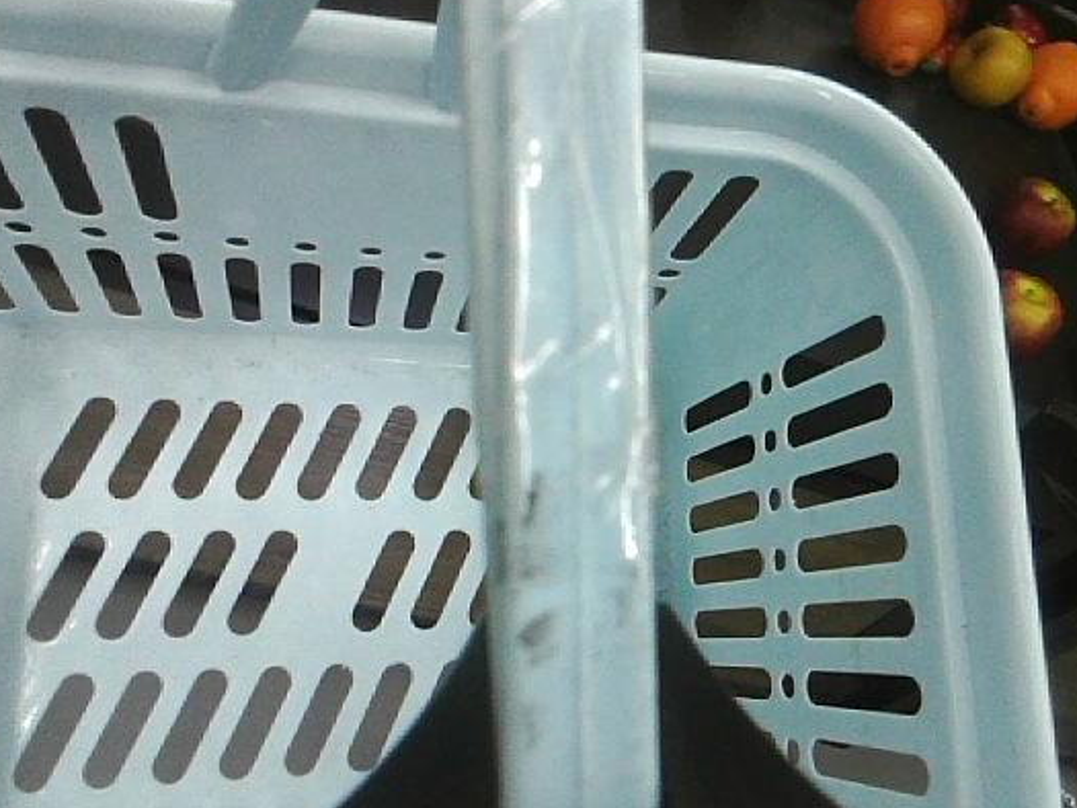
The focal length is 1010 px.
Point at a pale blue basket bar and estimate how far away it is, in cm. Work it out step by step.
Location: (561, 382)
Edge pixels: (478, 465), (652, 460)
Span in the image = sqrt((652 - 478)^2 + (465 - 460)^2) = 174 px
Actual span ≈ 1.4 cm
Depth = focal length * actual span / span in the image = 1010 * 1.4 / 174 = 8.1 cm
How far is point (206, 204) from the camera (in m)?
0.232
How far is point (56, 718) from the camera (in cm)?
28.1
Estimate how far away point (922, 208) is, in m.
0.217
